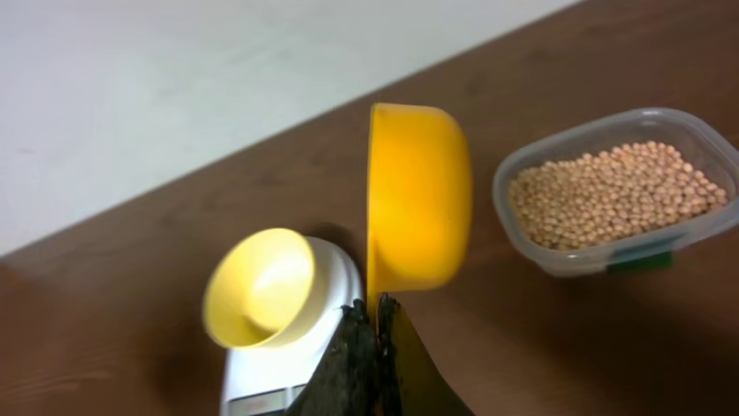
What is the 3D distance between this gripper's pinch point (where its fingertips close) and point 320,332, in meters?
0.269

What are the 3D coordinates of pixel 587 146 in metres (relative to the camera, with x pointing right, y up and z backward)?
(0.191, 0.052, -0.322)

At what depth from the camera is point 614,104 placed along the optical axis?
40.8cm

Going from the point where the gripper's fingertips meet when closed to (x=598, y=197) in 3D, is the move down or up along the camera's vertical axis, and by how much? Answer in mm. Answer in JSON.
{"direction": "up", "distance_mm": 42}

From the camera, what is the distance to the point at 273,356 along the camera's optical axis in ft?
1.182

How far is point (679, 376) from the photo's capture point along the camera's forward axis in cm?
25.6

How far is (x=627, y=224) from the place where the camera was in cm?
27.5

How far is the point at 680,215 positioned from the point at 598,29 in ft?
1.088

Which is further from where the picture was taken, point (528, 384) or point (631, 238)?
point (528, 384)

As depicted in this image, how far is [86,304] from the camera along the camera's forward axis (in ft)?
1.942

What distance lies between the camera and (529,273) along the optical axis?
1.112 feet

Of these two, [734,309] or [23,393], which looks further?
[23,393]

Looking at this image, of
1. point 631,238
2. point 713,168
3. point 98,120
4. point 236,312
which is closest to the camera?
point 631,238

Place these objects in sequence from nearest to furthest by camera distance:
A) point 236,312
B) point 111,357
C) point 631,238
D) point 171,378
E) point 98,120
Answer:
point 631,238 < point 236,312 < point 171,378 < point 111,357 < point 98,120

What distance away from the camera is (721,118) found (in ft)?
1.147

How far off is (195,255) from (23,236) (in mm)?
522

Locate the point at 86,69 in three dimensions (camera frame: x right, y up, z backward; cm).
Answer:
(-39.9, 19.4, -53.0)

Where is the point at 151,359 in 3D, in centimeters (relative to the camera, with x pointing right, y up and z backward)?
(-26.7, -19.3, -46.6)

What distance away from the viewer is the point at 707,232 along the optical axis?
0.242 metres

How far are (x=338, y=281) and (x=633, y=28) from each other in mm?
474

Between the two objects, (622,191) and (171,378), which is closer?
(622,191)

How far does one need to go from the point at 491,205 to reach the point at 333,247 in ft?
0.571

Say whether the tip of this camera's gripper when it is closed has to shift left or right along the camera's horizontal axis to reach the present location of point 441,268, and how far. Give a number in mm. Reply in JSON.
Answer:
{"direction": "right", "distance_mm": 20}

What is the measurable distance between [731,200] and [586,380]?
16.1cm

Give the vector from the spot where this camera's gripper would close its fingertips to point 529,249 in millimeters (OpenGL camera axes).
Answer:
(122, 3, -184)

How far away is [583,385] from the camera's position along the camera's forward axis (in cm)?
27.5

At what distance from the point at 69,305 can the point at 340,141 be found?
0.520 m
